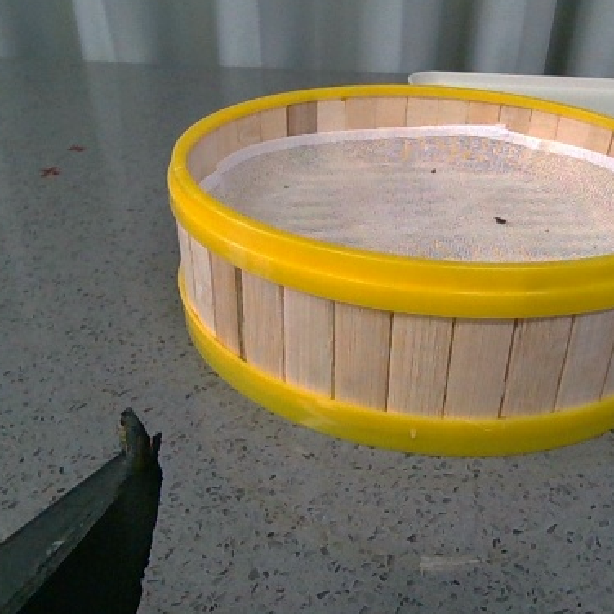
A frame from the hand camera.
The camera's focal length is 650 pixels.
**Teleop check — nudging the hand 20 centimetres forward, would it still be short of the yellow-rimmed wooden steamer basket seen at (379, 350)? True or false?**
false

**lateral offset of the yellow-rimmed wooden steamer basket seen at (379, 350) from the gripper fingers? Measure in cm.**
0.5 centimetres to the left

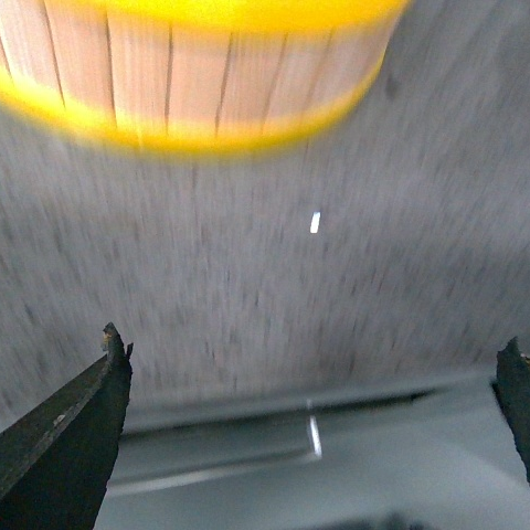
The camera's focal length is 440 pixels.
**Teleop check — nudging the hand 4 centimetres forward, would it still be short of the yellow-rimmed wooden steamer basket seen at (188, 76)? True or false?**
true

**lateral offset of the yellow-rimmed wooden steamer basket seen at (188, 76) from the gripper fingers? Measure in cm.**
3.4 centimetres to the left

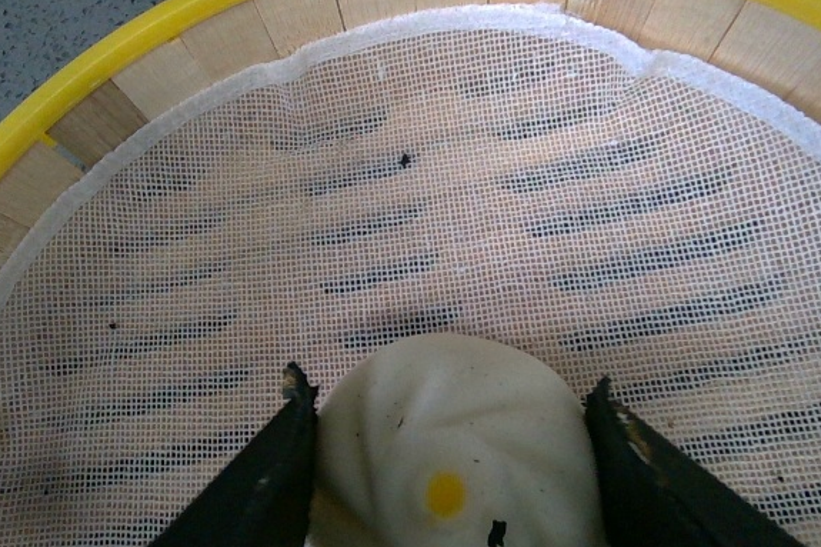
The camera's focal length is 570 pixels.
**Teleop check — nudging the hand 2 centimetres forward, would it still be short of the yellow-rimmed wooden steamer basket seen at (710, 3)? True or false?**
true

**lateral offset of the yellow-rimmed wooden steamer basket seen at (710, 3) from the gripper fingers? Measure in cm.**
5.3 centimetres to the right

